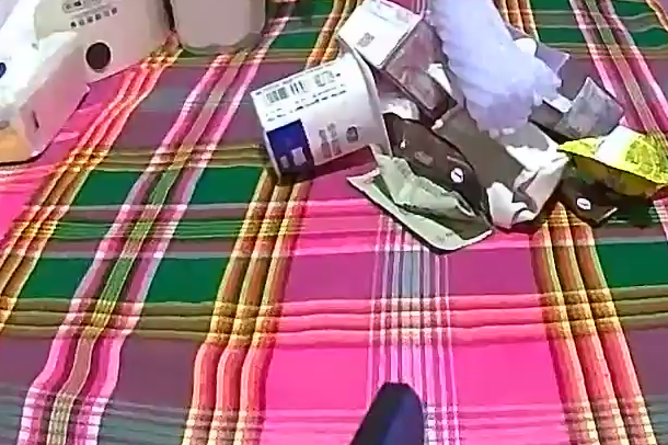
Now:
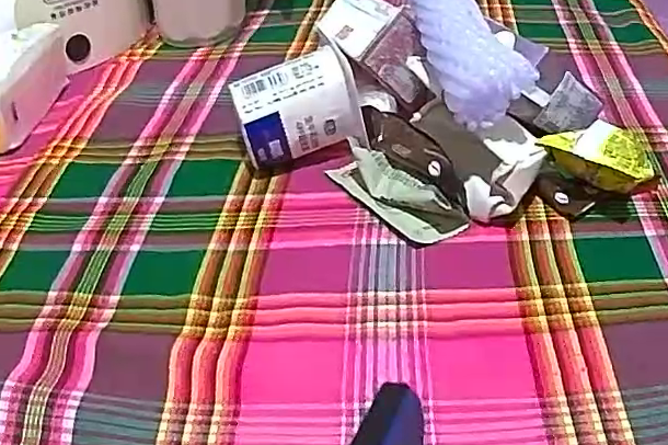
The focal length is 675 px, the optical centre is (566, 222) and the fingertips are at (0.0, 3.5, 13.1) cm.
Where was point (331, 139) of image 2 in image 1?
[353, 146]
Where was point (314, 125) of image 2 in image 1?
[337, 132]
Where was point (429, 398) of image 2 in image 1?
[453, 404]
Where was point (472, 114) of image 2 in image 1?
[494, 121]
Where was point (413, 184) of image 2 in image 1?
[436, 191]
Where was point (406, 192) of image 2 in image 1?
[429, 199]
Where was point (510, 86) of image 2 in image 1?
[532, 92]
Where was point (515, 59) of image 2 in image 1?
[536, 66]
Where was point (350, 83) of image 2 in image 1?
[372, 91]
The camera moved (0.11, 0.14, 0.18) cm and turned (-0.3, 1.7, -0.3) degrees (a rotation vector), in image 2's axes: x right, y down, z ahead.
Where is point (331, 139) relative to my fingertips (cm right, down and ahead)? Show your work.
Same point in image 1: (353, 146)
Lens distortion: small
With the camera's turn undone = (353, 146) rotated by (0.3, -1.7, 0.3) degrees = (331, 140)
Disparity in y = 140 - 139 = 1 px, too small to triangulate
Estimated depth: about 33.0 cm
Right of the camera: about -12.1 cm
Down from the camera: about -4.2 cm
From the fingertips = (right, down, depth) - fingertips = (-12.1, -4.2, 33.0) - (0.0, 3.5, 13.1) = (-12.1, -7.7, 19.9) cm
Would closing now pinch that exact spot? no
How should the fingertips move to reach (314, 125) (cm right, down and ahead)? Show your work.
Same point in image 1: (337, 132)
Lens distortion: too large to triangulate
Estimated depth: about 31.8 cm
Right of the camera: about -12.6 cm
Down from the camera: about -4.8 cm
From the fingertips = (right, down, depth) - fingertips = (-12.6, -4.8, 31.8) - (0.0, 3.5, 13.1) = (-12.6, -8.3, 18.7) cm
Would closing now pinch that exact spot? no
